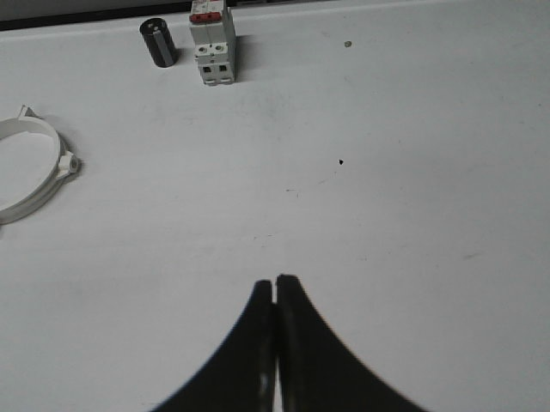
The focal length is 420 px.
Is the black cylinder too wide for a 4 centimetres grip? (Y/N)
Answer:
N
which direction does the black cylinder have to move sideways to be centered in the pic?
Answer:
Right
